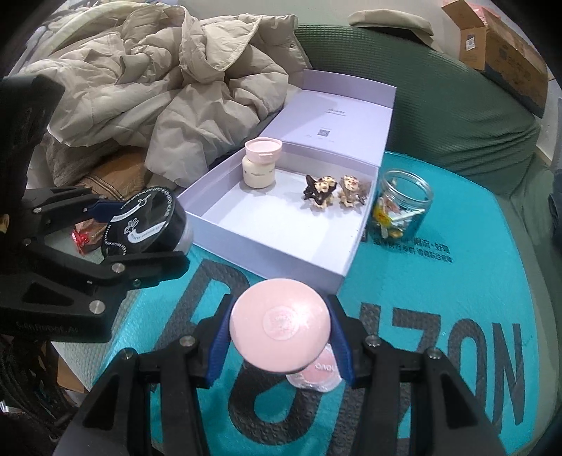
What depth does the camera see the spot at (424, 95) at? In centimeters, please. 34.1 cm or so.
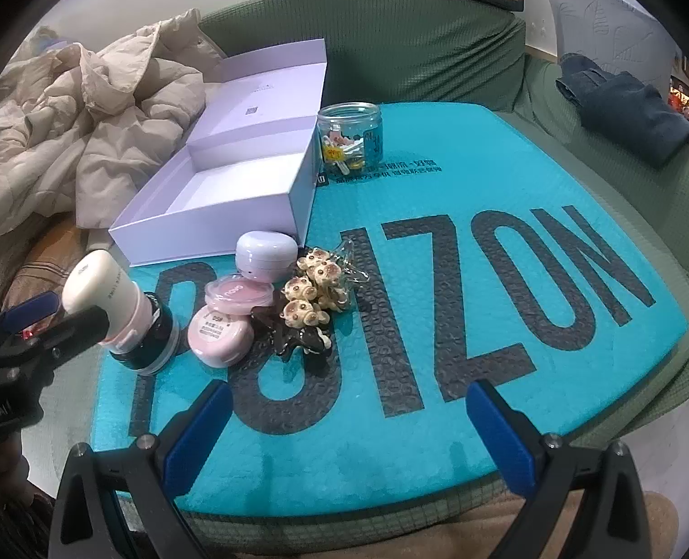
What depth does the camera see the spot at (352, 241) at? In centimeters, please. 25.3 cm or so.
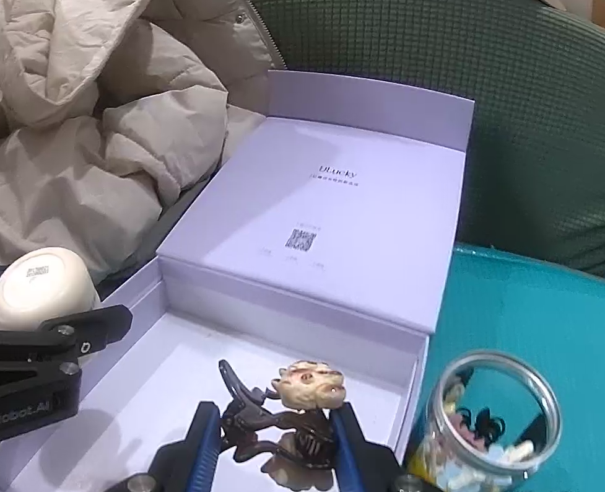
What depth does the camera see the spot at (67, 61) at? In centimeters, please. 27.0 cm or so.
